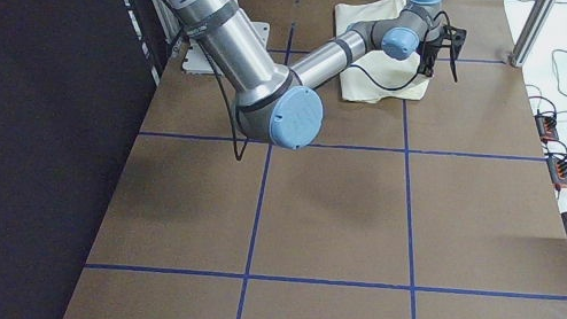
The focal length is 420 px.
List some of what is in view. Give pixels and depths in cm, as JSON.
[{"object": "orange black connector block", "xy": [546, 125], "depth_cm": 137.5}]
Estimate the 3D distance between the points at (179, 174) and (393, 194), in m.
0.59
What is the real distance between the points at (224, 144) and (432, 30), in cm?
65.3
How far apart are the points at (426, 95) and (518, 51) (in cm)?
34.9
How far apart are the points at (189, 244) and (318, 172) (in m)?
0.39
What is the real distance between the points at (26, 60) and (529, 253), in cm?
120.2
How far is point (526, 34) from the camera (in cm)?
133.6
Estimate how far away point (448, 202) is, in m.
1.14
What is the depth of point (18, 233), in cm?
87.2
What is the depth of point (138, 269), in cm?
102.9
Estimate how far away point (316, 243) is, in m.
1.06
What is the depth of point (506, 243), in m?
1.07
